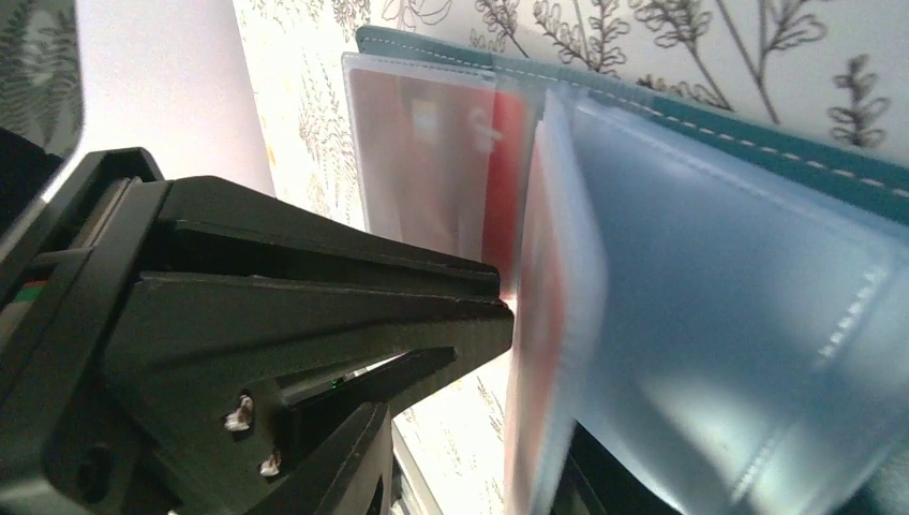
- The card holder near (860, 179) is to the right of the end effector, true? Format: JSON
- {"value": true}
